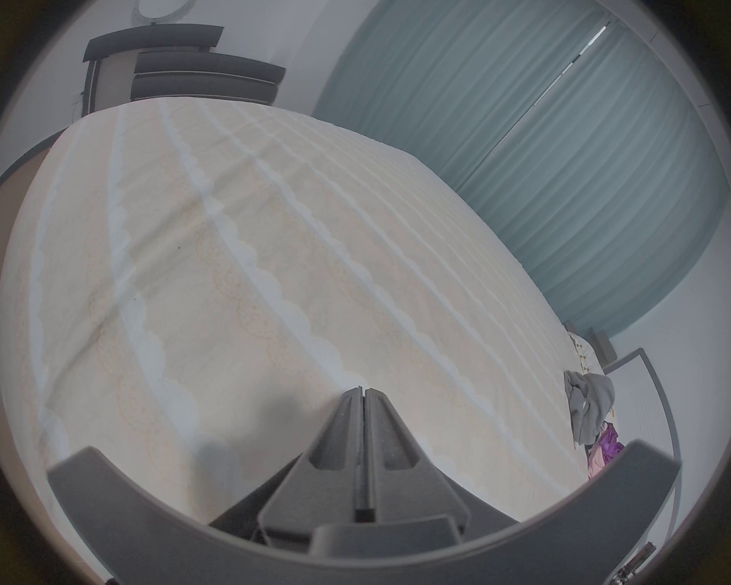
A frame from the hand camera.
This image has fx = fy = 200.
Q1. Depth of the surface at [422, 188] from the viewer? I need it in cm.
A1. ~52.1 cm

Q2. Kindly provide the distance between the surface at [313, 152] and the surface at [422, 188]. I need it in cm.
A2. ~35.5 cm

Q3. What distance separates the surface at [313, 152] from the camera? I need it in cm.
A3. ~28.4 cm

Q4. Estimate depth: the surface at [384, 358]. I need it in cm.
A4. ~13.6 cm

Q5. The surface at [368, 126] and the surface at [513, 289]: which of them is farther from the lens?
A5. the surface at [368, 126]

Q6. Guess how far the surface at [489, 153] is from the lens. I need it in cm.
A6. ~100.3 cm

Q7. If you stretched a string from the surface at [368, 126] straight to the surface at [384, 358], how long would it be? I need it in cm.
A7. ~187.2 cm

